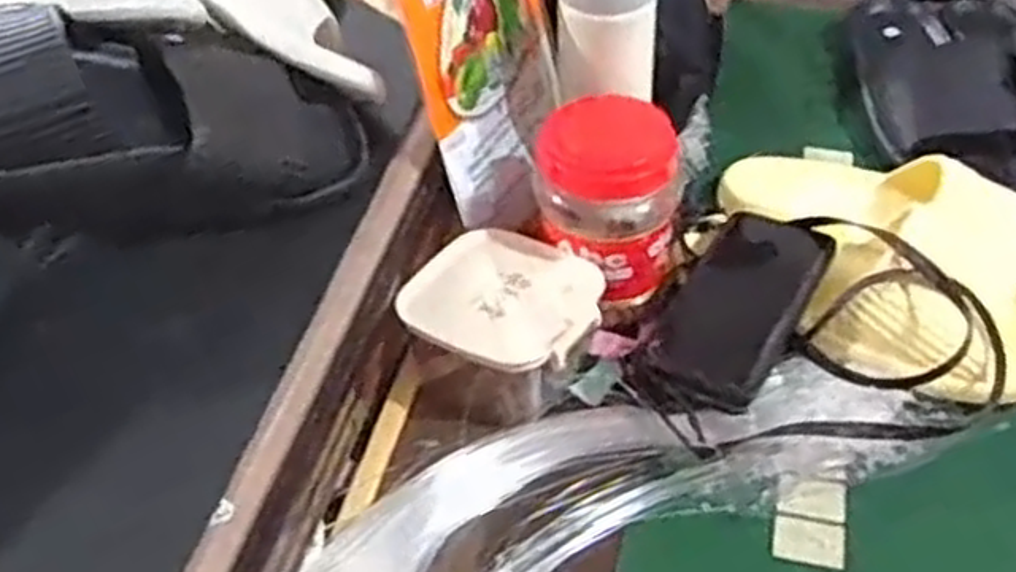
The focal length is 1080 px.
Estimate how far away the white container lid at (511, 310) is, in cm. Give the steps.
Edges: (394, 302), (600, 302)
True span ≈ 12.9 cm
Apparent span = 600 − 394 = 206 px
Distance = focal length × true span / apparent span = 1080 × 12.9 / 206 = 67.6 cm
